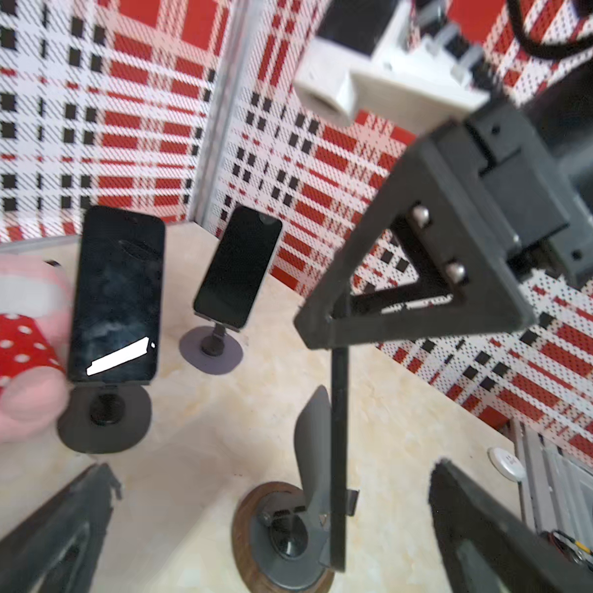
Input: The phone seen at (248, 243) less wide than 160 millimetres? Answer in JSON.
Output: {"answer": true}
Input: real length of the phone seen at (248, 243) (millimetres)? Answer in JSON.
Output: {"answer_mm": 143}
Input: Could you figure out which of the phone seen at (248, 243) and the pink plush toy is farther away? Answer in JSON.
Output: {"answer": "phone"}
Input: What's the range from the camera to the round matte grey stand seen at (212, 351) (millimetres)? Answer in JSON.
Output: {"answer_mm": 436}
